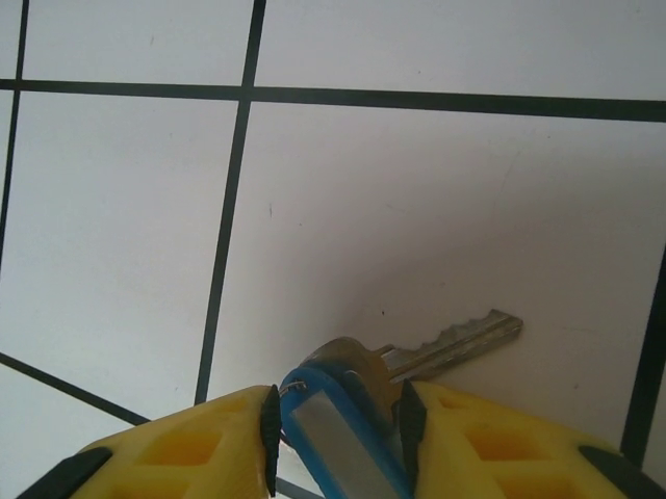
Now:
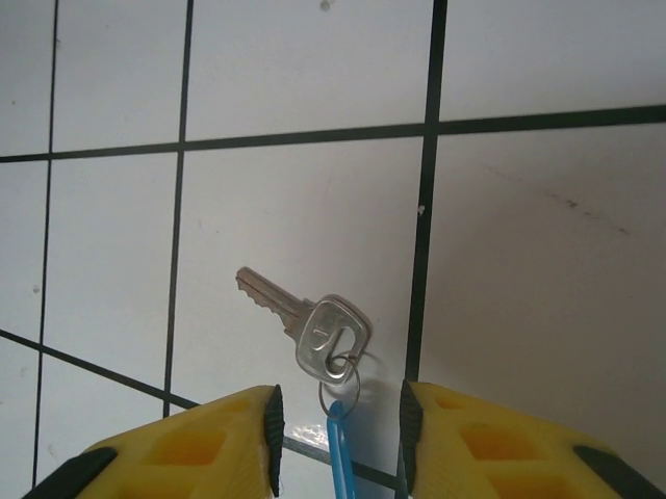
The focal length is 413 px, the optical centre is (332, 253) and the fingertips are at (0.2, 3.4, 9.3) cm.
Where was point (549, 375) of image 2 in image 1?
out of view
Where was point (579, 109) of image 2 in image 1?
out of view
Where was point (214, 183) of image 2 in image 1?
[301, 153]
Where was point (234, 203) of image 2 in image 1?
[335, 186]
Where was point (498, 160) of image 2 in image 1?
out of view
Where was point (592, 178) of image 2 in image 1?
out of view
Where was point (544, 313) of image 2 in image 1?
out of view
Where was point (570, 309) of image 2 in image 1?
out of view
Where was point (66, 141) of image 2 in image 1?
[46, 66]
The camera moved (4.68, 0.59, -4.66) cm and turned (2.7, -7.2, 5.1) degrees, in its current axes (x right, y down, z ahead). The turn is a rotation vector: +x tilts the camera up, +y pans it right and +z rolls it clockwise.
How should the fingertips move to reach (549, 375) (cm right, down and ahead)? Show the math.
Match in image 1: out of view, so can't triangulate
Depth ≈ 9.7 cm
Right of the camera = (x - centre x) × depth / focal length = (549 - 332) × 9.7 / 413 = 5.1 cm
Down from the camera = (y - centre y) × depth / focal length = (375 - 253) × 9.7 / 413 = 2.9 cm
From the fingertips = (right, down, depth) - fingertips = (5.1, 2.9, 9.7) - (0.2, 3.4, 9.3) = (4.9, -0.5, 0.4) cm
Between the fingers? maybe
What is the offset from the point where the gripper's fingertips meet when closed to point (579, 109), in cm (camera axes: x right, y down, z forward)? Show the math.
Match in image 1: out of view, so can't triangulate
Depth ≈ 9.4 cm
Right of the camera = (x - centre x) × depth / focal length = (579 - 332) × 9.4 / 413 = 5.6 cm
Down from the camera = (y - centre y) × depth / focal length = (109 - 253) × 9.4 / 413 = -3.3 cm
From the fingertips = (right, down, depth) - fingertips = (5.6, -3.3, 9.4) - (0.2, 3.4, 9.3) = (5.4, -6.7, 0.1) cm
Between the fingers? no
